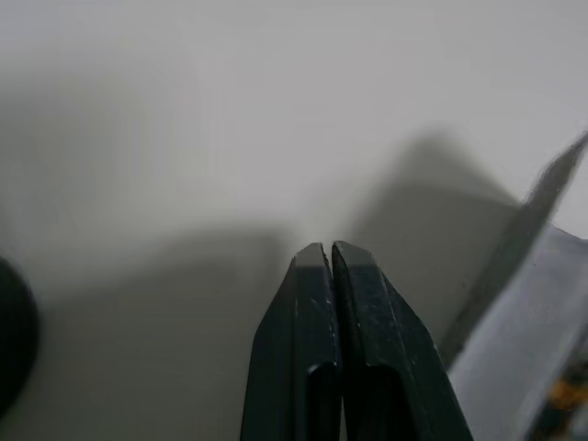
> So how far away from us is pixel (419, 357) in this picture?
6.0 cm
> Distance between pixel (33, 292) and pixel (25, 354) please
1.7 cm
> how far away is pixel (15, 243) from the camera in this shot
10.5 cm
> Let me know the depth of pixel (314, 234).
12.2 cm
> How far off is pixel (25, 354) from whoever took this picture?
9.6 cm
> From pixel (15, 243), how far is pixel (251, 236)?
6.9 cm
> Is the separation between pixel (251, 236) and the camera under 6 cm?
No
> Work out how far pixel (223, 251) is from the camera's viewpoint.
11.3 cm
